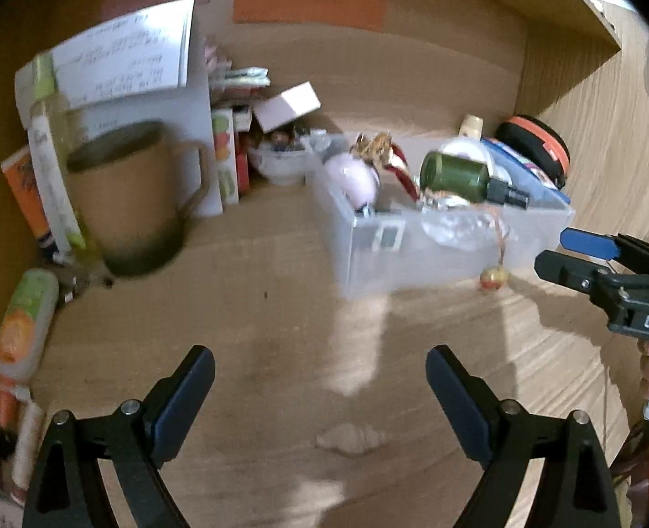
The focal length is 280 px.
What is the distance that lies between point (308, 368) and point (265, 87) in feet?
1.112

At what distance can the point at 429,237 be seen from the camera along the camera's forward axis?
0.178 m

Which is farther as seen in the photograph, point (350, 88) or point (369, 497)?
point (350, 88)

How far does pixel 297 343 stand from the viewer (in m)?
0.176

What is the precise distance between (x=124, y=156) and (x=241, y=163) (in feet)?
0.453

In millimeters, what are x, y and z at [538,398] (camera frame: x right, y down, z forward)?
(155, 95, 141)

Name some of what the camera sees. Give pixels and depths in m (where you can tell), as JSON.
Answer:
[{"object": "tall bottle", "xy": [49, 158]}, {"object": "small seashell", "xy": [350, 438], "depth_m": 0.130}, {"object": "orange-labelled tube", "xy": [24, 323]}, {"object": "brown mug", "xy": [132, 200], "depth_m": 0.166}]

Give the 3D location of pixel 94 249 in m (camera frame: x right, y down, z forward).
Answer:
(-0.228, -0.017, 0.209)

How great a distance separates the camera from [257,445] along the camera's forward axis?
124 mm

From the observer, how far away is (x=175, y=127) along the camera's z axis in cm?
20.6

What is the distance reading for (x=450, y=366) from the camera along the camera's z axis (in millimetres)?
87

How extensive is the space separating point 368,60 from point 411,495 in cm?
46.3

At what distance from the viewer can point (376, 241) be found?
6.65 inches

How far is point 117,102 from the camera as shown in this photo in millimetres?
169

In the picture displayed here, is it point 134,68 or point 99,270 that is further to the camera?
point 99,270

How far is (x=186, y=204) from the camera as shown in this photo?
24.2cm

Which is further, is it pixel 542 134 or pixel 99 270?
pixel 542 134
